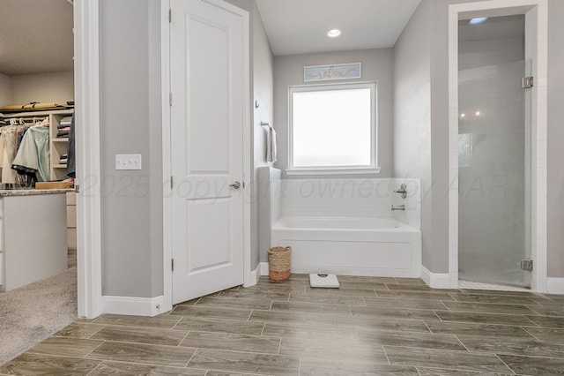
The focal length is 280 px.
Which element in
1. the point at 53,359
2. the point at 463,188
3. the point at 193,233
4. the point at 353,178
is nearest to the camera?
the point at 53,359

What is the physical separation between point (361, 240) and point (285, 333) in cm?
136

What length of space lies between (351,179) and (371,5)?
6.40 feet

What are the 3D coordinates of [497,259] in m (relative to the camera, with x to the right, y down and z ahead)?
(1.97, 0.65, 2.56)

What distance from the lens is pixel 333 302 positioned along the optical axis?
2.14 m

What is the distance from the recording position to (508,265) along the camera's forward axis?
2.52 meters

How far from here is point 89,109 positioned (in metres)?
1.84

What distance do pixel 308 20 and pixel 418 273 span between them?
2837mm

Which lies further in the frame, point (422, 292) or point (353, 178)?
point (353, 178)

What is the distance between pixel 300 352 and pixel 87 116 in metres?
1.96

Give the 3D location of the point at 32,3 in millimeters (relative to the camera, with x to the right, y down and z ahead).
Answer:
(-2356, -1741, 2643)

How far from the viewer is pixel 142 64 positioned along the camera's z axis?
1896 mm

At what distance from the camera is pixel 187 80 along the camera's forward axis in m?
2.10

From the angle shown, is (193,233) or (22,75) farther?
(22,75)

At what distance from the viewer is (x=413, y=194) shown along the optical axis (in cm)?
291

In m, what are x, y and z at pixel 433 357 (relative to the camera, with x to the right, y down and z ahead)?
(0.78, 0.87, 1.45)

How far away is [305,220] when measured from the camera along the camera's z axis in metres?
3.70

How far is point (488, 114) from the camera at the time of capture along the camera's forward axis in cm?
252

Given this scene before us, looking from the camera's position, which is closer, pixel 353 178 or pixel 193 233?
pixel 193 233

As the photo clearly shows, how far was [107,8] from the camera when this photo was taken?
189 centimetres

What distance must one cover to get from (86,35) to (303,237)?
2.35m

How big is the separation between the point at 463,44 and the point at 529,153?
1138mm

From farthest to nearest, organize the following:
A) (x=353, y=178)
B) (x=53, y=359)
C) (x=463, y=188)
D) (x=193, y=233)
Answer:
(x=353, y=178), (x=463, y=188), (x=193, y=233), (x=53, y=359)
